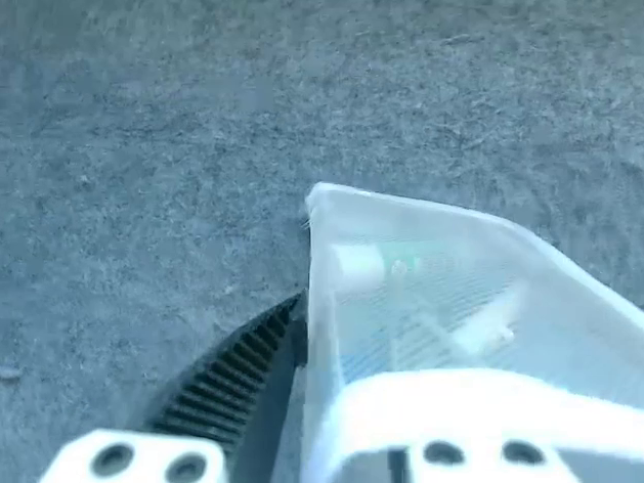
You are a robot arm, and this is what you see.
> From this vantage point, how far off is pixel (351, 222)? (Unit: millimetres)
265 millimetres
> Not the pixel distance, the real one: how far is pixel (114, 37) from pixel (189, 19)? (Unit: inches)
2.1 inches
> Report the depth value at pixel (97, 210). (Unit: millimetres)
295 millimetres
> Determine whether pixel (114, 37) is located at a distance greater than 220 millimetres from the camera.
yep
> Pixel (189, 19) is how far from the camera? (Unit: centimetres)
30.2 centimetres
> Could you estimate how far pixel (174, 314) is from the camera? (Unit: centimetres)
28.1 centimetres
